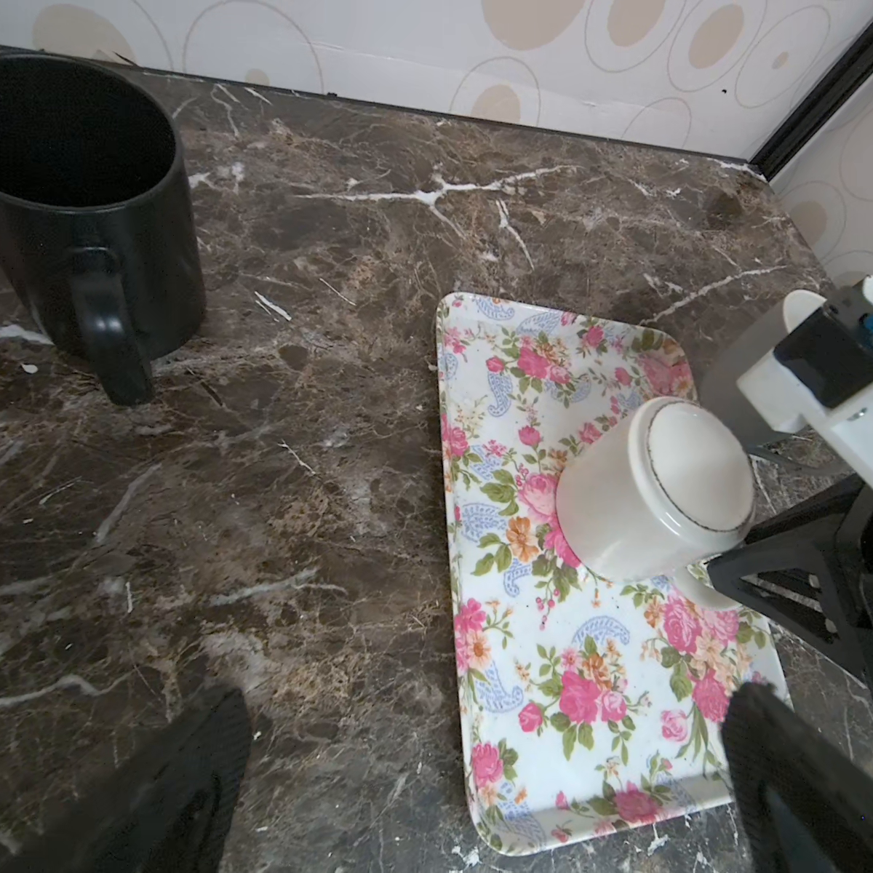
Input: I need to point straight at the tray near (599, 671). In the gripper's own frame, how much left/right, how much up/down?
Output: right by 6.8 centimeters, then down by 14.7 centimeters
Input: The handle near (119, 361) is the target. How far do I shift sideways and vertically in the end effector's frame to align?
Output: left by 14.4 centimeters, then up by 2.5 centimeters
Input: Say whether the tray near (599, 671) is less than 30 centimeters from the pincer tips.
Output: yes
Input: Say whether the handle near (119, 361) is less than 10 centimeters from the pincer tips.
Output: no
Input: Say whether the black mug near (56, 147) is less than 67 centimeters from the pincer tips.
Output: yes
